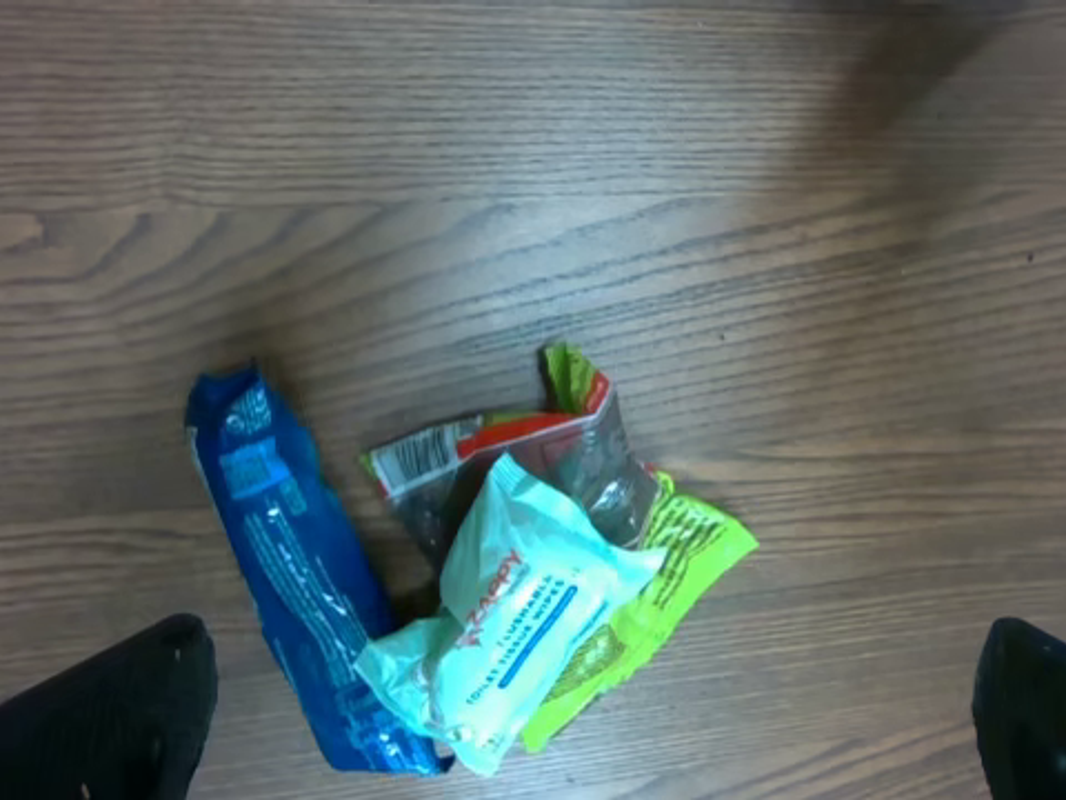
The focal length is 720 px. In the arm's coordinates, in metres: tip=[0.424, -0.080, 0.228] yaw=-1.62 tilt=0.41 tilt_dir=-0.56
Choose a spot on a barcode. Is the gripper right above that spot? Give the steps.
Barcode: pixel (411, 458)
Going straight down, the gripper lands at: (478, 433)
Error right in the picture ≈ -0.026 m
Error up in the picture ≈ -0.012 m
Picture right, in the arm's axes = (cos(yaw), sin(yaw)) = (cos(-1.62), sin(-1.62)) = (-0.049, -0.999)
Picture up, in the arm's axes = (-sin(yaw), cos(yaw)) = (0.999, -0.049)
Move = error right × picture right + error up × picture up = -0.026 × (-0.049, -0.999) + (-0.012) × (0.999, -0.049) = (-0.011, 0.027) m
Target = tip + move = (0.424, -0.080) + (-0.011, 0.027) = (0.413, -0.053) m
Length of the move = √((-0.011)² + 0.027²) = 0.029 m
Lined up (within 0.02 m)? 0.029 ≥ 0.02, so no
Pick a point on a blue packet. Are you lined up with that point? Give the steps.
Blue packet: pixel (323, 607)
Going straight down, the gripper lands at: (478, 433)
Error right in the picture ≈ -0.061 m
Error up in the picture ≈ -0.068 m
Picture right, in the arm's axes = (cos(yaw), sin(yaw)) = (cos(-1.62), sin(-1.62)) = (-0.049, -0.999)
Picture up, in the arm's axes = (-sin(yaw), cos(yaw)) = (0.999, -0.049)
Move = error right × picture right + error up × picture up = -0.061 × (-0.049, -0.999) + (-0.068) × (0.999, -0.049) = (-0.065, 0.064) m
Target = tip + move = (0.424, -0.080) + (-0.065, 0.064) = (0.359, -0.016) m
Length of the move = √((-0.065)² + 0.064²) = 0.091 m
Lined up (within 0.02 m)? 0.091 ≥ 0.02, so no
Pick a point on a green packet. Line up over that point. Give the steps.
Green packet: pixel (702, 536)
Going straight down, the gripper lands at: (478, 433)
Error right in the picture ≈ 0.108 m
Error up in the picture ≈ -0.055 m
Picture right, in the arm's axes = (cos(yaw), sin(yaw)) = (cos(-1.62), sin(-1.62)) = (-0.049, -0.999)
Picture up, in the arm's axes = (-sin(yaw), cos(yaw)) = (0.999, -0.049)
Move = error right × picture right + error up × picture up = 0.108 × (-0.049, -0.999) + (-0.055) × (0.999, -0.049) = (-0.060, -0.105) m
Target = tip + move = (0.424, -0.080) + (-0.060, -0.105) = (0.364, -0.185) m
Length of the move = √((-0.060)² + (-0.105)²) = 0.121 m
Lined up before moving (within 0.02 m)? 0.121 ≥ 0.02, so no
